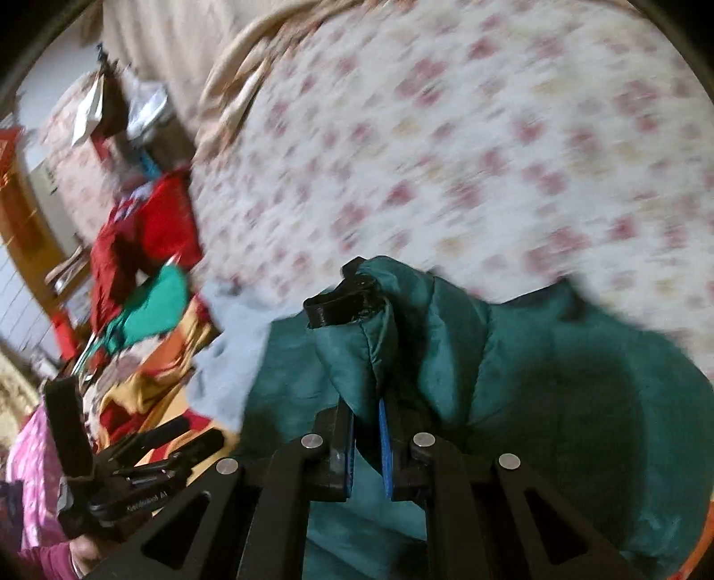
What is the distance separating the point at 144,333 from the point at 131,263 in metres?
0.23

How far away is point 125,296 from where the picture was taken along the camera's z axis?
1.682ft

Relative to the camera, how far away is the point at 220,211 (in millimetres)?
552

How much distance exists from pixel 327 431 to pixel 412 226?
0.26 meters

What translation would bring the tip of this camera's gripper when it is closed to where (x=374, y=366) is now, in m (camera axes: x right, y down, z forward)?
(0.004, -0.018, -0.029)

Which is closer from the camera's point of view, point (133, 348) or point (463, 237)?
point (463, 237)

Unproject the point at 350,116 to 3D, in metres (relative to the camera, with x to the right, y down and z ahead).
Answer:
(-0.012, -0.259, 0.289)

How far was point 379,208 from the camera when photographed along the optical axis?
313 mm

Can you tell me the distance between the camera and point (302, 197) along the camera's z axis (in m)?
0.40

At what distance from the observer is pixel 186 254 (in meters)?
0.62

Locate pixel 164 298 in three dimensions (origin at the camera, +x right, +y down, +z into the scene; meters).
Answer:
(-0.439, -0.039, 0.508)

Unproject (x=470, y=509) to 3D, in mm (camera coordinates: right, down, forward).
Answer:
(25, 43, 47)

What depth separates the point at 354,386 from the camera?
9.8cm

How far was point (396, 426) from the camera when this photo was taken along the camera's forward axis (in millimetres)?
82

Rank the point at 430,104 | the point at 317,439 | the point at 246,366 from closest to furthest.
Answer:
the point at 317,439 → the point at 430,104 → the point at 246,366

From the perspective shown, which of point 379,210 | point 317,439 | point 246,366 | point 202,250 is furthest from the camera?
point 202,250

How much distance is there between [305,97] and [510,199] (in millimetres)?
324

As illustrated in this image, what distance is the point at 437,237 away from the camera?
0.929 feet

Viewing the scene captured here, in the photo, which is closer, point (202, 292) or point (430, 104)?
point (430, 104)

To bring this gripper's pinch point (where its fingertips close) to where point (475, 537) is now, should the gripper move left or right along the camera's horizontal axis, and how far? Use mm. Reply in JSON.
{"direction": "right", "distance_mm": 23}

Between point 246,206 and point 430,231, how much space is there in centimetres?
41.3

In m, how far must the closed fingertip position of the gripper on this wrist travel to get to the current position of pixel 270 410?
0.17

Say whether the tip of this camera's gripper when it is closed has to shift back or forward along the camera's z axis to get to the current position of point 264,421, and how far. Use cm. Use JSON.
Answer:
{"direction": "forward", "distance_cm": 12.7}

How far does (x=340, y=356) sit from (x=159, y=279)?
0.67 meters

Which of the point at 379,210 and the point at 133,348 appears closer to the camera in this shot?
the point at 379,210

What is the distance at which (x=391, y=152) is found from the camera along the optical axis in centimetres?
28.1

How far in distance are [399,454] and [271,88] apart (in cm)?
53.1
